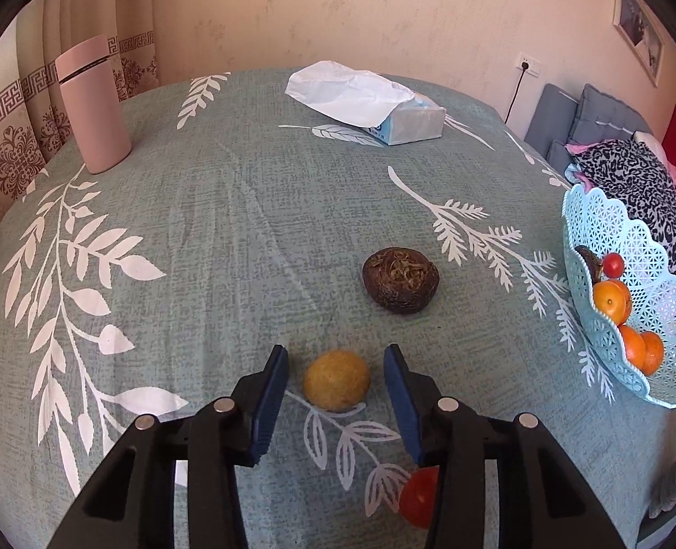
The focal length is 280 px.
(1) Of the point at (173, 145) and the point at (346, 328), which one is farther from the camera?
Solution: The point at (173, 145).
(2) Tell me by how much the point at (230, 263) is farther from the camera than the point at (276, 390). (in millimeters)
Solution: Roughly 60mm.
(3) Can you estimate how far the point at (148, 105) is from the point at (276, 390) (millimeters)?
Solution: Roughly 454mm.
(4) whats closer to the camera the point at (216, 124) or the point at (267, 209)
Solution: The point at (267, 209).
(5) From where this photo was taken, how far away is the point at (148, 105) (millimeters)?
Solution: Roughly 293mm.
